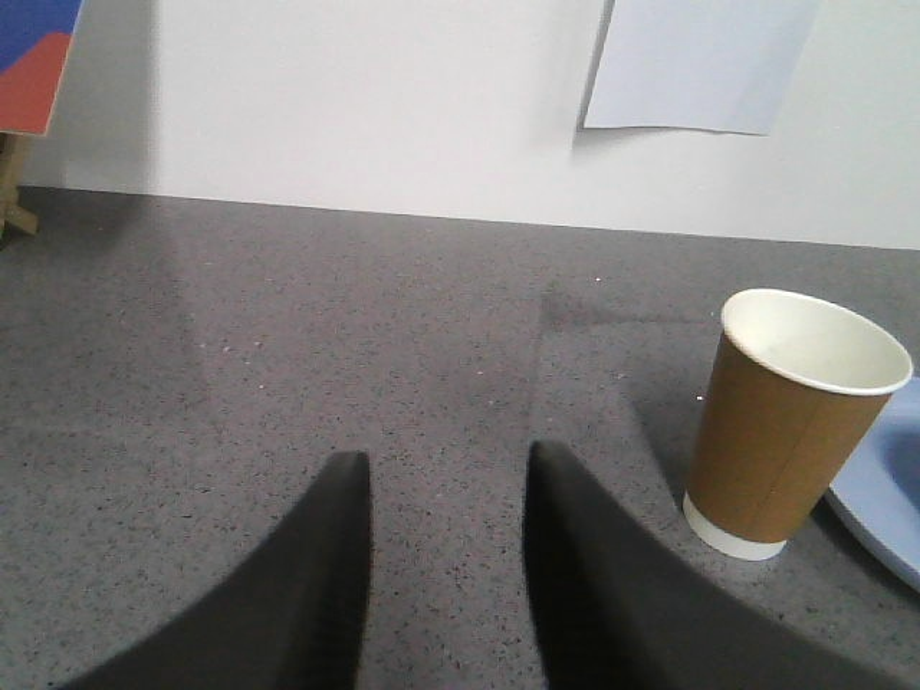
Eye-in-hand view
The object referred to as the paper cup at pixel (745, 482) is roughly 14 cm long.
